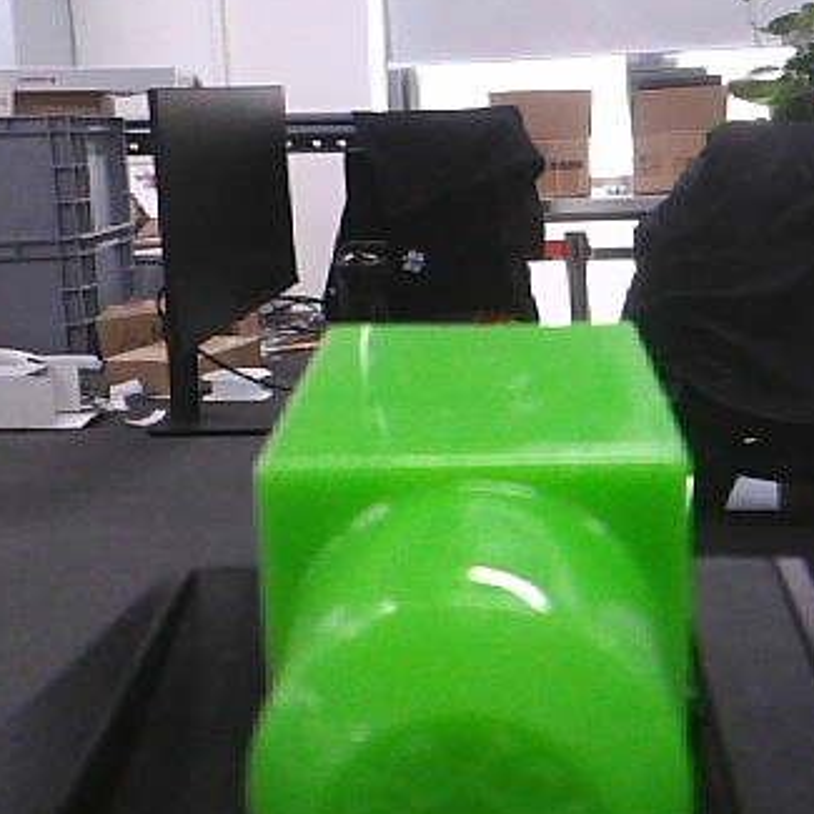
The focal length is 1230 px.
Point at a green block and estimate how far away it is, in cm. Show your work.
Pixel: (472, 499)
Endpoints: (264, 634), (692, 634)
Size in pixels = 692 - 264 = 428 px
True size ~ 3.1 cm
Distance = focal length * true size / size in pixels = 1230 * 3.1 / 428 = 8.9 cm
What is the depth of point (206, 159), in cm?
152.2
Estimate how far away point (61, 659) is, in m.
0.906
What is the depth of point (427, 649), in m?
0.076
